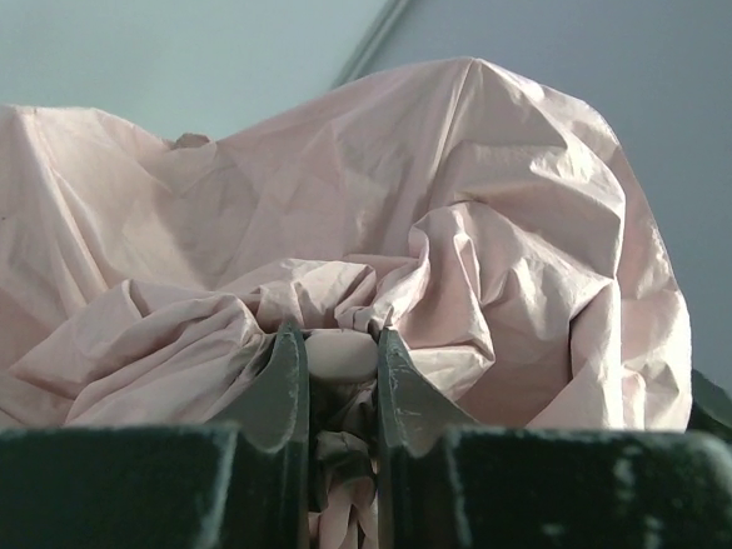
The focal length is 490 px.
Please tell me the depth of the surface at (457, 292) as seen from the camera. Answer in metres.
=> The surface at (457, 292) sits about 0.159 m away.
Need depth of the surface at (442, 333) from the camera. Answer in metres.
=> The depth is 0.154 m.
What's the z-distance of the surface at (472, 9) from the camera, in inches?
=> I'd estimate 31.5 in.
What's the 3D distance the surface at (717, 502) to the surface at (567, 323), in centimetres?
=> Looks like 14.8 cm.
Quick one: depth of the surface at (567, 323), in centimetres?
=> Somewhere near 17.0 cm.
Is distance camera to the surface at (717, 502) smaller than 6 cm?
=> yes
